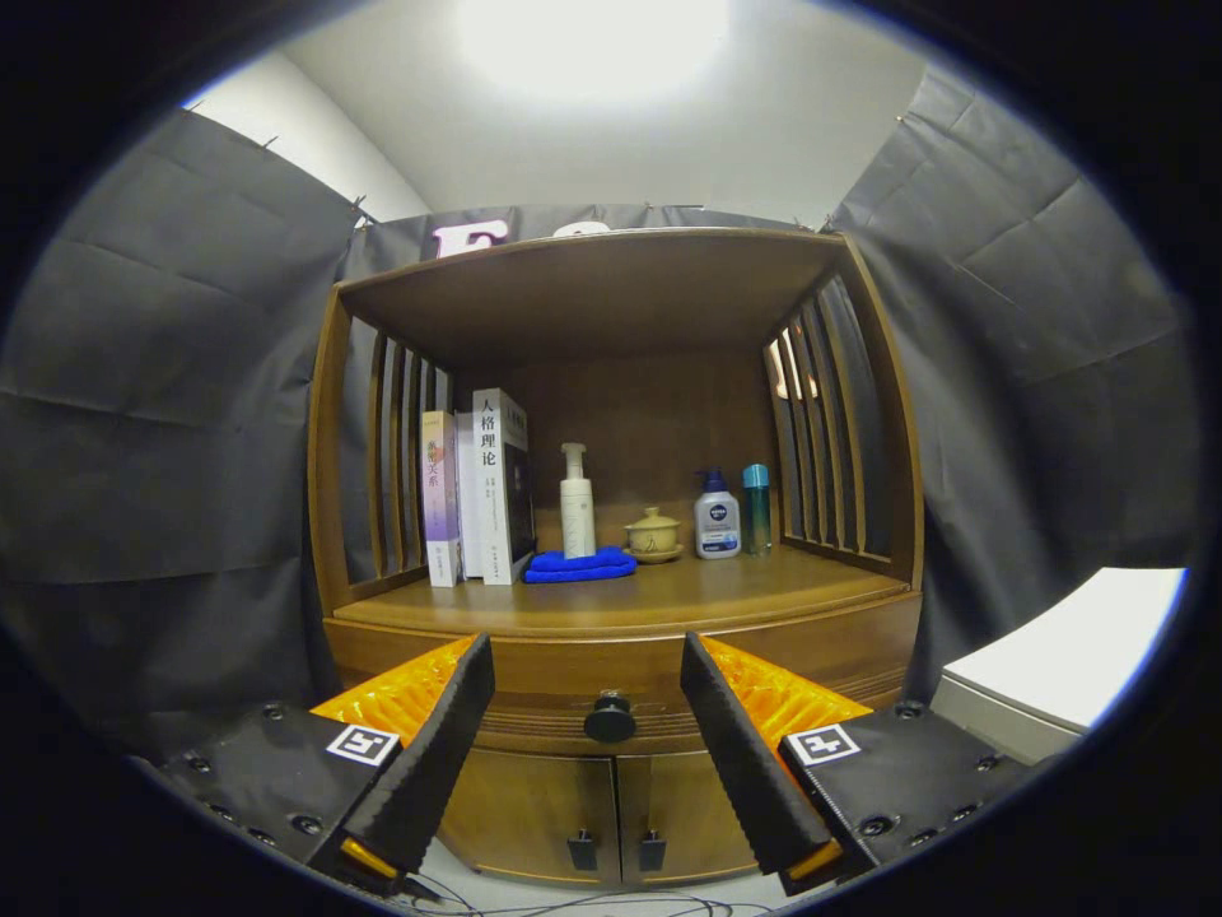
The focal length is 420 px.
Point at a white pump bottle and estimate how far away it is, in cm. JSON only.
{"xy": [573, 488], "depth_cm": 55.2}
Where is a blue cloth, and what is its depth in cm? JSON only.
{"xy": [607, 564], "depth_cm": 47.9}
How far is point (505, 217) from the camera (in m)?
1.16
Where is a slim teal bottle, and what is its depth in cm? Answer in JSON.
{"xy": [755, 479], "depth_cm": 54.5}
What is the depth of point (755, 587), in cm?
36.8
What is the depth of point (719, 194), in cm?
151.6
